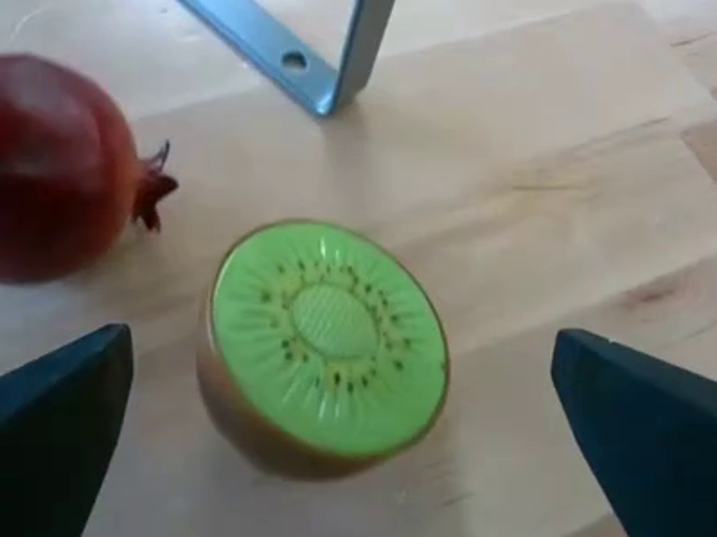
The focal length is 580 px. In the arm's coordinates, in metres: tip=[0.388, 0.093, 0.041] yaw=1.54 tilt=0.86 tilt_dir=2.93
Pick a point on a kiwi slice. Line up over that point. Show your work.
Kiwi slice: pixel (324, 358)
Where the gripper would land: (339, 357)
Offset right in the picture ~ -0.005 m
Offset up in the picture ~ -0.002 m
Picture right, in the arm's axes = (cos(yaw), sin(yaw)) = (cos(1.54), sin(1.54)) = (0.031, 1.000)
Picture up, in the arm's axes = (-sin(yaw), cos(yaw)) = (-1.000, 0.031)
Move = offset right * picture right + offset up * picture up = -0.005 * (0.031, 1.000) + (-0.002) * (-1.000, 0.031) = (0.002, -0.005) m
Goal = tip + move = (0.388, 0.093) + (0.002, -0.005) = (0.390, 0.088) m
Distance to move = sqrt(0.002**2 + (-0.005)**2) = 0.005 m
Lined up before the move (within 0.02 m)? 0.005 < 0.02, so yes
